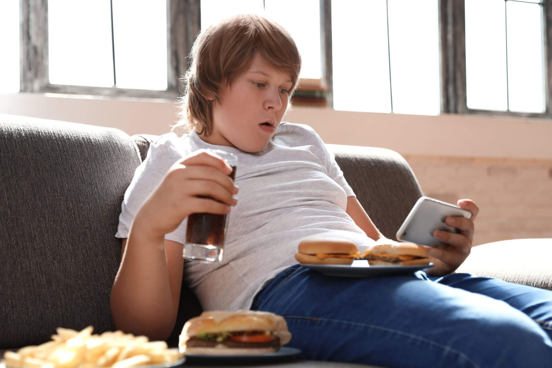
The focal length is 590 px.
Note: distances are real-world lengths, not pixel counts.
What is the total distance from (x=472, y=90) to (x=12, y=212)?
346 centimetres

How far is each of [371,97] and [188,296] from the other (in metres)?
2.68

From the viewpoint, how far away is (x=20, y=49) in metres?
2.97

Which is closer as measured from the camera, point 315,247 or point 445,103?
point 315,247

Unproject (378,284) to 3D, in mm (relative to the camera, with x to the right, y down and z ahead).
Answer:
(182, 179, 1061)

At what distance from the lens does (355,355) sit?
39.8 inches

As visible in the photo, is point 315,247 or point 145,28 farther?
point 145,28

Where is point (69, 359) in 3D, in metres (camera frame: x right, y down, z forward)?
(-0.28, 0.23, 0.79)

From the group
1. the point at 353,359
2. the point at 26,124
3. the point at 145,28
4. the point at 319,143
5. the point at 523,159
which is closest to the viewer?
the point at 353,359

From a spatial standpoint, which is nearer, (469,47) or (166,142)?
(166,142)

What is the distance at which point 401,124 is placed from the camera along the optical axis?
351 centimetres

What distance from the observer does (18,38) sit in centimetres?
299

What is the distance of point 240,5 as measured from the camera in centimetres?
351

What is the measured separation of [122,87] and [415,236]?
231 cm

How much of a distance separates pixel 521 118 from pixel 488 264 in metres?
2.74

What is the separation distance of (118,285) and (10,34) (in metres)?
2.28

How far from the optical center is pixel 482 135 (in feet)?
12.3

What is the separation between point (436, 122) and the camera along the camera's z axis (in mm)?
3609

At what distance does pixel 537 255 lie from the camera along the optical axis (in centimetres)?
165

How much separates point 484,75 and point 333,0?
1.20 metres

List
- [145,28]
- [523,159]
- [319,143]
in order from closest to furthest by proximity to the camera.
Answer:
1. [319,143]
2. [145,28]
3. [523,159]

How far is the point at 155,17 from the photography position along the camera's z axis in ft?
10.8

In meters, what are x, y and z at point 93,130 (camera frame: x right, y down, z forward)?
(-0.47, -0.14, 1.52)
